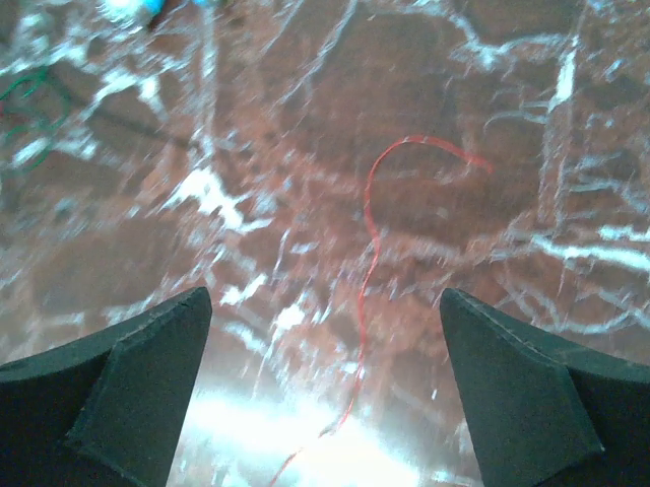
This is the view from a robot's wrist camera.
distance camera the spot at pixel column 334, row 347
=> 31.4 cm
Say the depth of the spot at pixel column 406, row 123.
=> 30.1 cm
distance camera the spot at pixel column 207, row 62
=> 33.1 cm
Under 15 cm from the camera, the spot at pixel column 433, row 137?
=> no
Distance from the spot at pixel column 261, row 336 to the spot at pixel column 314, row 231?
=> 9.6 cm
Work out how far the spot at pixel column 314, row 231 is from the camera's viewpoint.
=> 31.6 cm
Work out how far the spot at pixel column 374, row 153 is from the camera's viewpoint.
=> 30.6 cm
